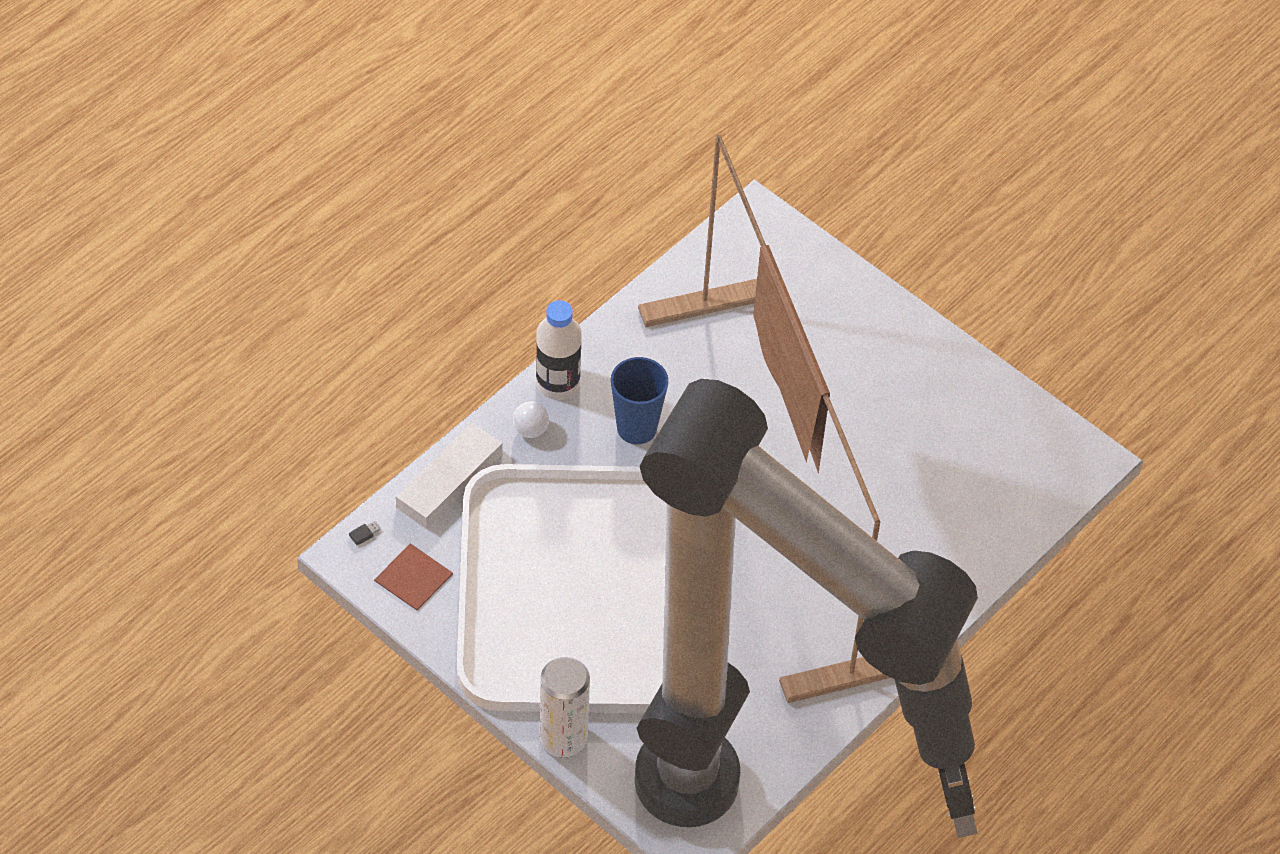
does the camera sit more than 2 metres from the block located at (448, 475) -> Yes.
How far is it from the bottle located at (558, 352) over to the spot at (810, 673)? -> Around 0.48 metres.
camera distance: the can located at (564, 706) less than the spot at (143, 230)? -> Yes.
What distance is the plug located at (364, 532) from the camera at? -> Around 3.56 metres.
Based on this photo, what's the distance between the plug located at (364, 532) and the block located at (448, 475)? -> Around 0.12 metres.
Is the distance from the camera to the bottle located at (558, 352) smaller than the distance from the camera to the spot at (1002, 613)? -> Yes.
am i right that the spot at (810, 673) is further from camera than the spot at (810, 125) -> No.
